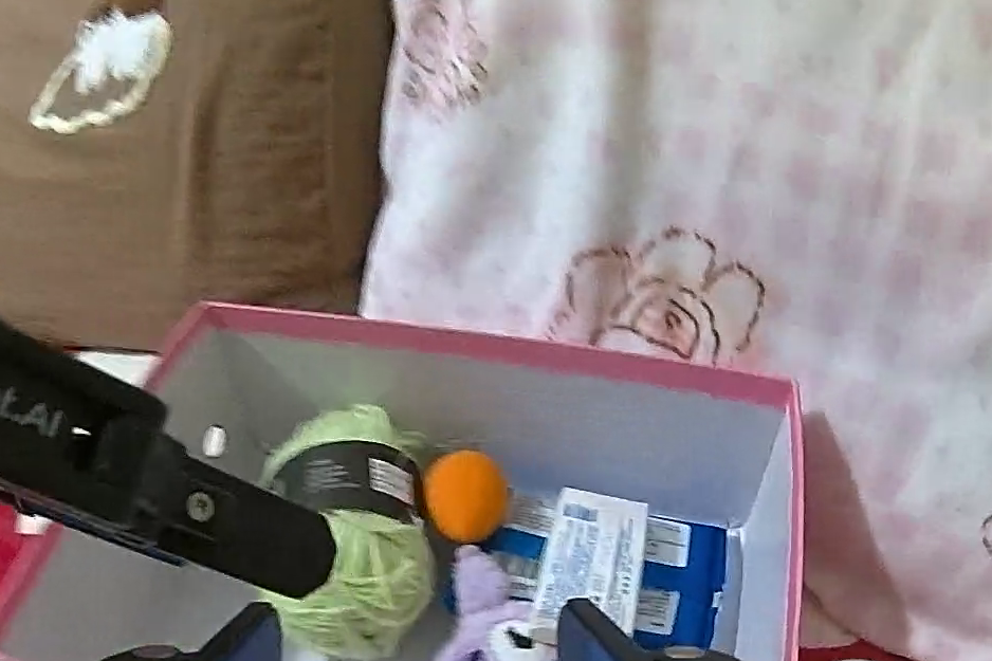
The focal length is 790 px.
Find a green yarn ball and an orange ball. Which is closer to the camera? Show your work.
Green yarn ball: pixel (367, 556), depth ≈ 31.6 cm
Orange ball: pixel (467, 491), depth ≈ 34.9 cm
Comparison: 31.6 < 34.9
Closer to the camera: green yarn ball
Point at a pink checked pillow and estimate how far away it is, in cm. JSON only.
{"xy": [842, 132], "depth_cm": 26.4}
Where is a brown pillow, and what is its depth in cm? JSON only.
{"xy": [166, 132], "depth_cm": 43.6}
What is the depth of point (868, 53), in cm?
24.3
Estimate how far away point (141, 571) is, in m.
0.358
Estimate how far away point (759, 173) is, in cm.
29.5
